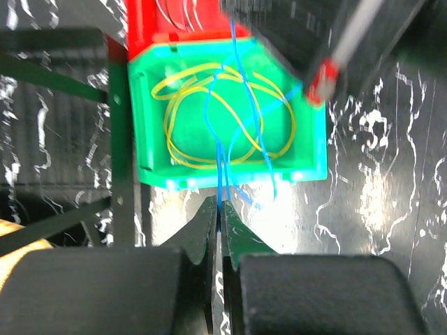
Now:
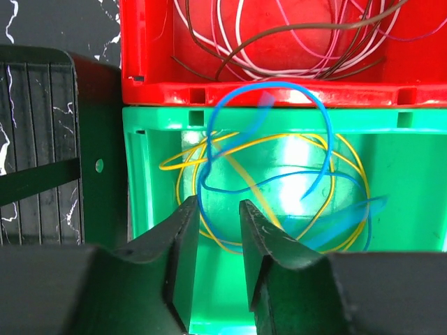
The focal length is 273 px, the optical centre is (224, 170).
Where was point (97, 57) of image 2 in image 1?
hidden
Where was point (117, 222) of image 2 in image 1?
[127, 145]
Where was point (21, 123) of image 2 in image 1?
[55, 94]
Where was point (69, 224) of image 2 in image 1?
[88, 165]
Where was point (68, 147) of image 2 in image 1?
[88, 108]
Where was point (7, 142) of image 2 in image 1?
[44, 108]
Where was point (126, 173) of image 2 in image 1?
[131, 114]
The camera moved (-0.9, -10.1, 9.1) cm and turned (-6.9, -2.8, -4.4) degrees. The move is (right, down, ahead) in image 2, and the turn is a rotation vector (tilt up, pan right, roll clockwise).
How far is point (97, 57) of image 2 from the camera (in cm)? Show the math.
Same point in image 1: hidden, so can't triangulate
Estimated depth ≈ 19.6 cm
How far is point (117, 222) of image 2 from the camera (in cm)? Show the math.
Same point in image 1: (127, 145)
Lens distortion: small
Without the rotation = (127, 145) rotated by (6.9, 2.8, 4.4) degrees = (143, 105)
Disparity in y = 105 − 222 = -117 px
Pixels from centre = 105 − 170 = -65 px
Depth = (focal length × move down − pixels from centre × move ahead) ÷ disparity = (273 × (-10.1) − (-65) × 9.1) ÷ (-117) = (-2757.3 − (-591.5)) ÷ (-117) = -2165.8 ÷ (-117) = 18.5 cm
